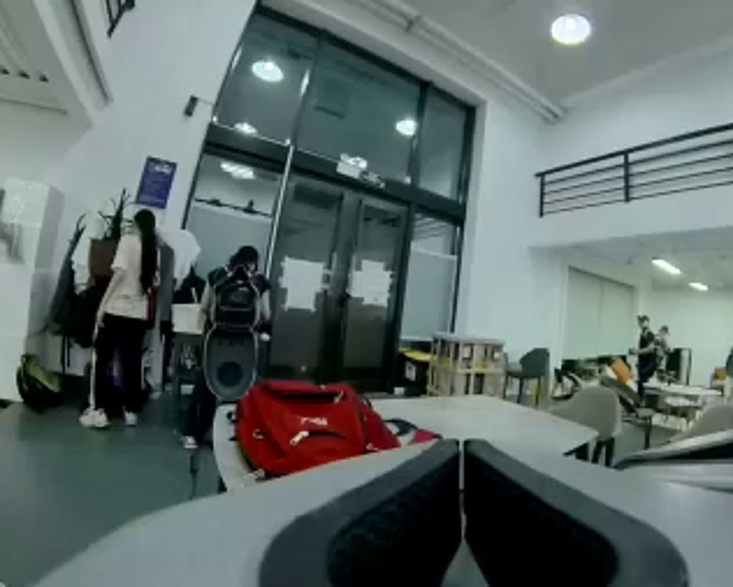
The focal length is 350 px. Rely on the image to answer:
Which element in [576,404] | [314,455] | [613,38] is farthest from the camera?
[613,38]

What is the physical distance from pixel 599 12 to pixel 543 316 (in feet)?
14.28

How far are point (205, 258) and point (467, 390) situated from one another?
2.78 meters

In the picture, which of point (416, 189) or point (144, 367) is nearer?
point (144, 367)

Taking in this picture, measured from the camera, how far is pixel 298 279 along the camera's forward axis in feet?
12.65

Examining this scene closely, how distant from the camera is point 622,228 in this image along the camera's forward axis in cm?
365.4

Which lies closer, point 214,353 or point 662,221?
point 214,353

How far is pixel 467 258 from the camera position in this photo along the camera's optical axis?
4.51 m

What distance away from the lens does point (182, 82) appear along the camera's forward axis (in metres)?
2.95

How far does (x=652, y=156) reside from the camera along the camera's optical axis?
128.88 inches

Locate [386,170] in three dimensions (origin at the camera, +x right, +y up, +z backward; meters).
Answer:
(0.208, 1.529, -4.238)

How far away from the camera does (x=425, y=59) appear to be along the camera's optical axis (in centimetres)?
401.5

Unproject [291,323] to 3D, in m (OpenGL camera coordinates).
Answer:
(-0.809, -0.323, -3.836)

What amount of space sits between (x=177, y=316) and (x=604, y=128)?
556.8cm

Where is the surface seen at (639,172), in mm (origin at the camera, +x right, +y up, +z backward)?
(3440, 1568, -3468)

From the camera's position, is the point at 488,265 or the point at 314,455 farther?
the point at 488,265

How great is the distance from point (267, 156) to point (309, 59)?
138.3 cm

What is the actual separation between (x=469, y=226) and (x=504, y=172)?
102.4 centimetres

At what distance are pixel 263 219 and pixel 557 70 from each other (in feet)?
14.83

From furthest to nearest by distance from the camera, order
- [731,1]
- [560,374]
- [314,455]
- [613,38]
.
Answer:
[560,374], [613,38], [731,1], [314,455]

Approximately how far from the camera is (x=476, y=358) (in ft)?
10.30

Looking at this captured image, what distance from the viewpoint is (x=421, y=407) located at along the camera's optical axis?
1.29 meters

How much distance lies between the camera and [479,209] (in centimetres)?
442.0
